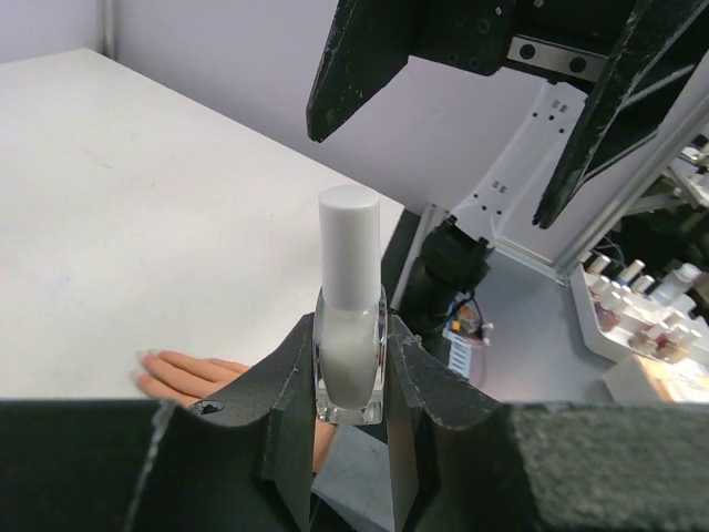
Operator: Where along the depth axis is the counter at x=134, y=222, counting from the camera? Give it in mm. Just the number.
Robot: 559
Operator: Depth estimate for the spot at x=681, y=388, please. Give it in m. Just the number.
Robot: 0.583
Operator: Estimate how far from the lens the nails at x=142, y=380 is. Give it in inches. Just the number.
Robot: 16.0
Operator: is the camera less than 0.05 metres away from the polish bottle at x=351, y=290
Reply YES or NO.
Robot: NO
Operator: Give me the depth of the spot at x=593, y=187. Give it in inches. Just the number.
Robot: 30.2
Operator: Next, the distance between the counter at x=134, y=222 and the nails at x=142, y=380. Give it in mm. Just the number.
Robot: 241
